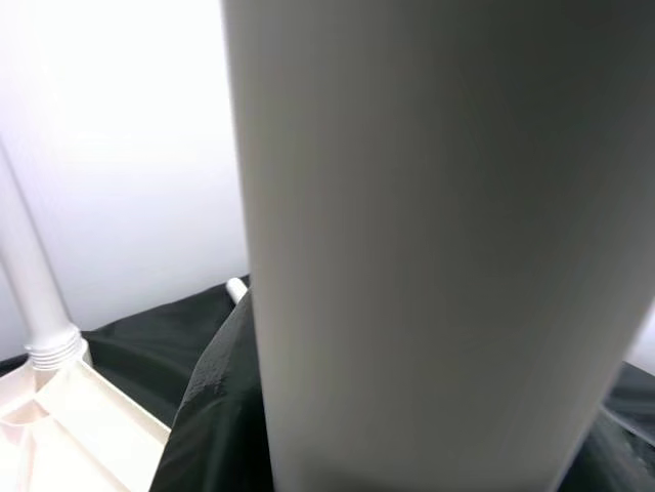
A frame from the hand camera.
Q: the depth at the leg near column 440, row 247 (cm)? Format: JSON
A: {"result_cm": 4.5}
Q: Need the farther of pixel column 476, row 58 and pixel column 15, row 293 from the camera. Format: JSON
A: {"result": "pixel column 15, row 293"}
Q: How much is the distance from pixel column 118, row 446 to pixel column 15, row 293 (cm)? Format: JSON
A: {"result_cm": 17.9}
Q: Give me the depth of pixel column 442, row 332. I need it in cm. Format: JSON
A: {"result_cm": 5.0}
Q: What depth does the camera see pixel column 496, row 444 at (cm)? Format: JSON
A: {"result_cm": 5.7}
